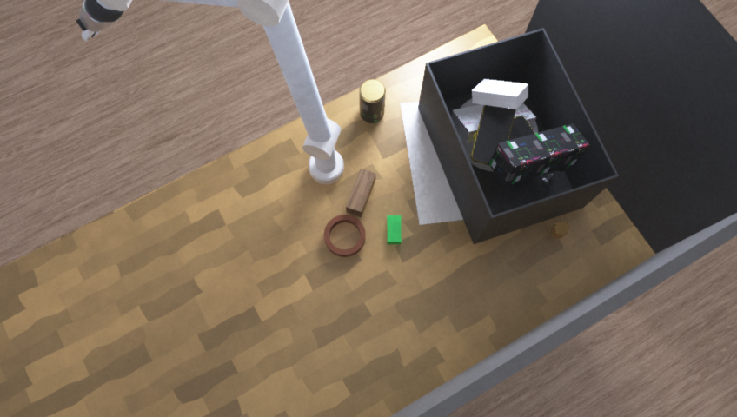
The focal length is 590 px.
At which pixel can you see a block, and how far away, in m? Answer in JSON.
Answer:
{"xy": [361, 193], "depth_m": 1.452}

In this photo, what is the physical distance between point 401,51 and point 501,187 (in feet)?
4.12

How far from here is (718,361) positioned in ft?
7.10

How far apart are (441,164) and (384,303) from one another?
1.271 ft

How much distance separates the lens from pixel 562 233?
1.44 meters

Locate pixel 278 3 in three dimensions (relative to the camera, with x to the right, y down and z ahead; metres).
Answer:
(-0.133, -0.303, 0.865)

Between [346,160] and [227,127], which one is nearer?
[346,160]

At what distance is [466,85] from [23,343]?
1.25 m

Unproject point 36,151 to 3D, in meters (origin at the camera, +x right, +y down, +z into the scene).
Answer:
(-1.367, -0.234, 2.413)

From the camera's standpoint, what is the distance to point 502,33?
260.2 centimetres

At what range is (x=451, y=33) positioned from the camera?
2.60 metres

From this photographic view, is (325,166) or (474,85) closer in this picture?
(325,166)

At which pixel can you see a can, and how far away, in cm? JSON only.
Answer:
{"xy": [372, 101], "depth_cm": 144.7}

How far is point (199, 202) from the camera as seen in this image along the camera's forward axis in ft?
4.89

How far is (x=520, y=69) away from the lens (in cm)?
155.1

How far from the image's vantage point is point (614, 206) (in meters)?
1.49

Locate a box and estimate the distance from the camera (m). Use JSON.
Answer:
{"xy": [500, 94], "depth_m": 1.335}

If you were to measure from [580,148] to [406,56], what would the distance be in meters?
1.41

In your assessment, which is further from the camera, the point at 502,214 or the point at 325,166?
the point at 325,166

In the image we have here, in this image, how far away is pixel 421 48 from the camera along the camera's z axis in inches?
101.44
